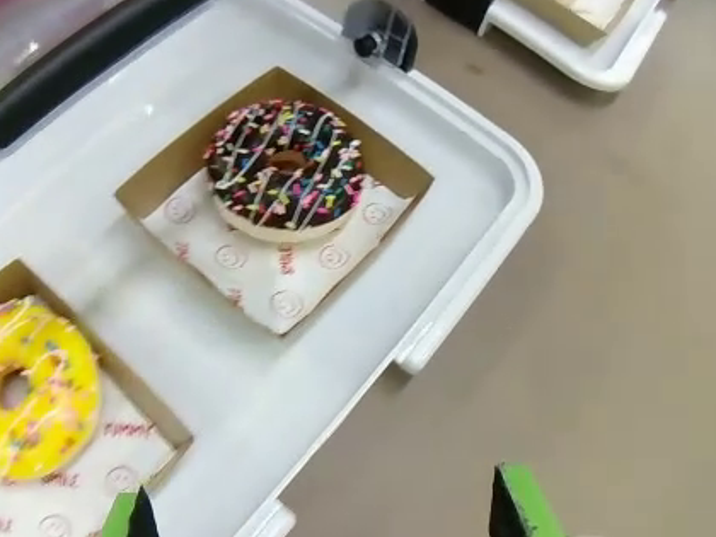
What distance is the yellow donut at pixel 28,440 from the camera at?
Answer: 27.4 cm
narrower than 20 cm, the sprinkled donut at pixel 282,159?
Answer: yes
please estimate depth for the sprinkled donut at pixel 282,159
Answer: 34.5 cm
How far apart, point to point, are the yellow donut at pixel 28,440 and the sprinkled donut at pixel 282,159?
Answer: 20.5 cm
